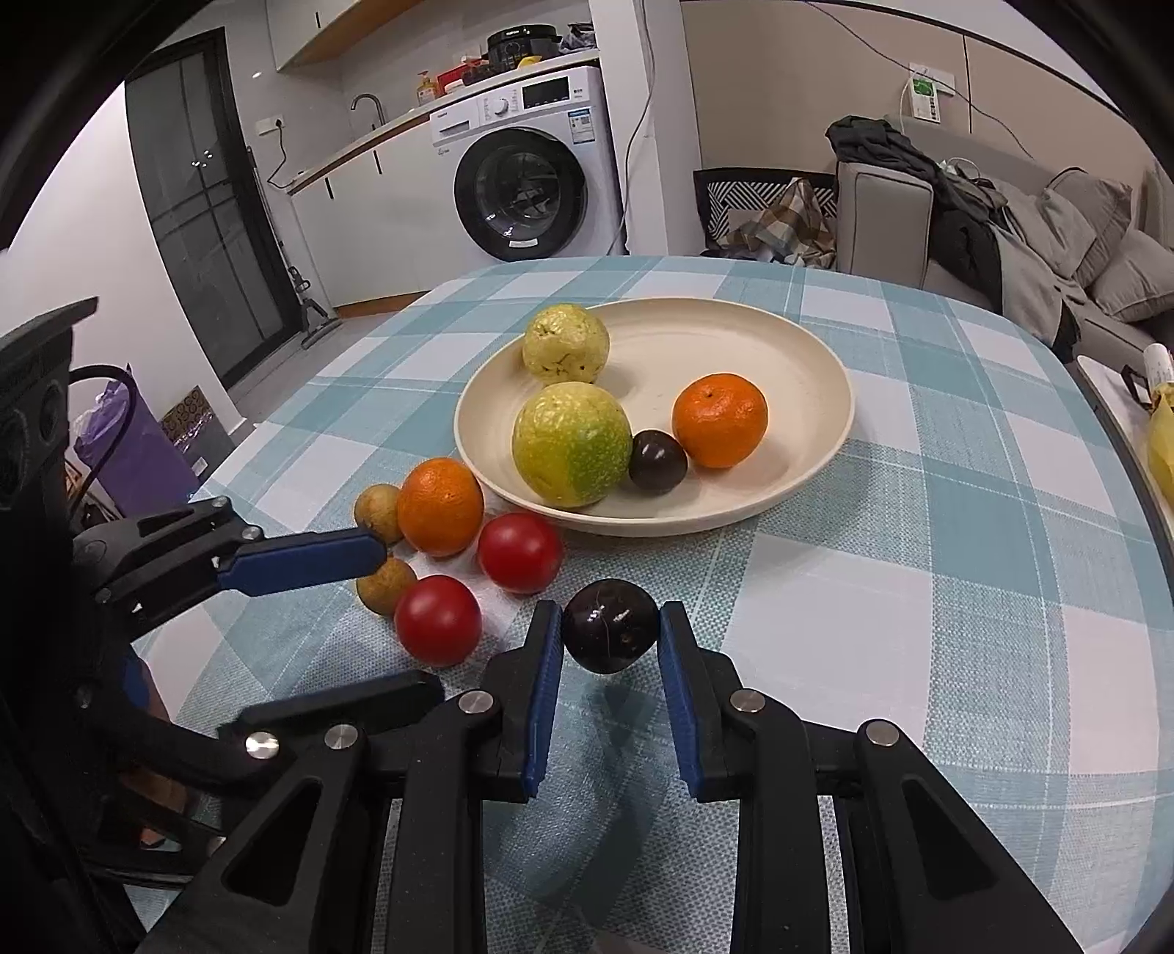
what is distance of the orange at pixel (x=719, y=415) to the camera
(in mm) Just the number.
168
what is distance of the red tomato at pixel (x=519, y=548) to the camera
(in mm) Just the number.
151
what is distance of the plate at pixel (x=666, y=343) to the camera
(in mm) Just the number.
270
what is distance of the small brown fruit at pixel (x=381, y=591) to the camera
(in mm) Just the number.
151
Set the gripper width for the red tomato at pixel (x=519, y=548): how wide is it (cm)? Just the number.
3.0
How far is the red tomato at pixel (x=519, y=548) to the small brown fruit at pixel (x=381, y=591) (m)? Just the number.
0.058
